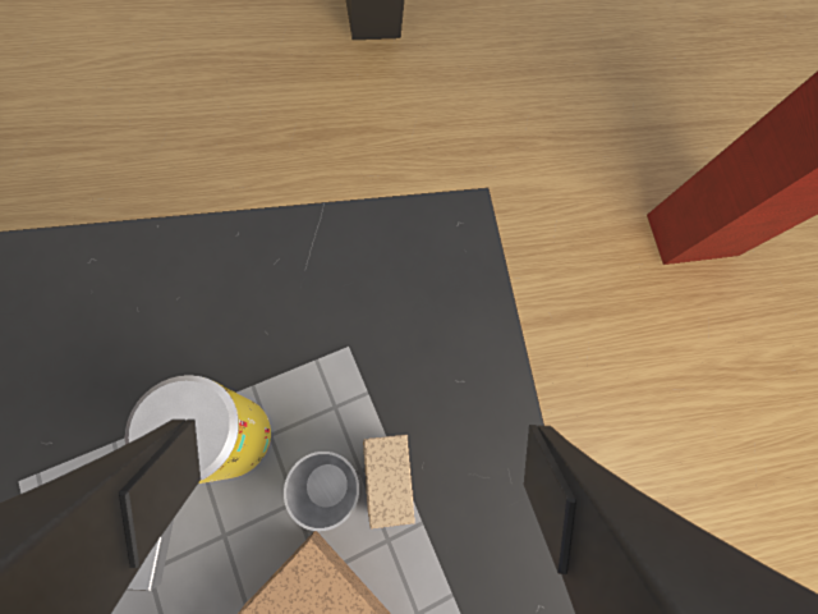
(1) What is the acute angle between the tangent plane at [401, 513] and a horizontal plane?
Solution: 0°.
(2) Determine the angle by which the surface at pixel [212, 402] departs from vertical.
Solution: 90°.
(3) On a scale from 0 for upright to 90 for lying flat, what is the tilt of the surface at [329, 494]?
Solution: 90°.
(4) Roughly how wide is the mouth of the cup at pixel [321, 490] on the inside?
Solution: 50 mm.
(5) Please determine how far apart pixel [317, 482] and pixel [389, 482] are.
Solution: 109 mm.
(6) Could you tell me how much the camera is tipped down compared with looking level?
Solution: 72°.
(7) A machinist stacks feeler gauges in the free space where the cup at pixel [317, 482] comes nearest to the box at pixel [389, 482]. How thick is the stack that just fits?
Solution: 5 mm.
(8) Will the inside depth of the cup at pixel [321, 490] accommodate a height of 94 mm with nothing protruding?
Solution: No.
